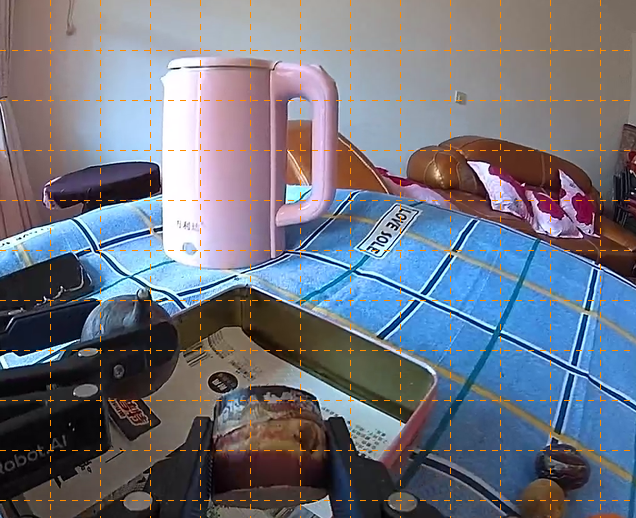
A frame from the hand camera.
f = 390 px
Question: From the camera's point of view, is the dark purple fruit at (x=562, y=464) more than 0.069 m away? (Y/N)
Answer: Y

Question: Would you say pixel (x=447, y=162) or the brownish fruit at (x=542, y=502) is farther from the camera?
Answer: pixel (x=447, y=162)

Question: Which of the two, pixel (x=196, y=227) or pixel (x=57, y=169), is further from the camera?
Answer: pixel (x=57, y=169)

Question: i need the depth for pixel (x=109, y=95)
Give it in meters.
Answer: 1.829

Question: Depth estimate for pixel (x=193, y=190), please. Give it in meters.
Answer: 0.365

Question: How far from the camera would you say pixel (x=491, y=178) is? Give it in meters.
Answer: 2.149

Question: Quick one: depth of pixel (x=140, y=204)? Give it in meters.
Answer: 0.470

